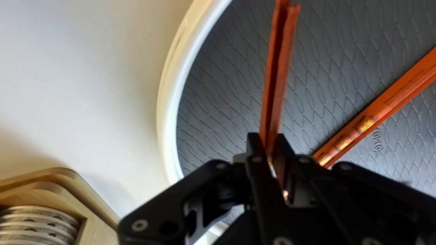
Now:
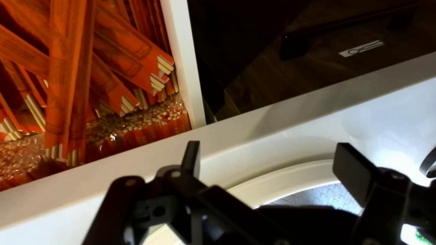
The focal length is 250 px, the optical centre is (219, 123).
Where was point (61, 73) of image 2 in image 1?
out of view
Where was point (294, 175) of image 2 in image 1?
out of view
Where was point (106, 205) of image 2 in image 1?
on the gripper
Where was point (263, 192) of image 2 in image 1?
out of view
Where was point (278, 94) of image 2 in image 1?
out of view
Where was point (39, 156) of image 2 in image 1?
out of view
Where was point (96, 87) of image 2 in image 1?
out of view
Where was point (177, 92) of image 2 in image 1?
out of view
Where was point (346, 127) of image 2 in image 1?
out of view
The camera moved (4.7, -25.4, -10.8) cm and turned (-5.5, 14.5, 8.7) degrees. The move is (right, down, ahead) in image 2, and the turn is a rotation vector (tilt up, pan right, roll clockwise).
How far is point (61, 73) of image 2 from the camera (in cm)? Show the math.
In image 1: out of view, so can't triangulate
Estimated depth ~ 22.2 cm
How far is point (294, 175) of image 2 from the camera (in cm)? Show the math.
In image 1: out of view, so can't triangulate
Estimated depth ~ 26.3 cm
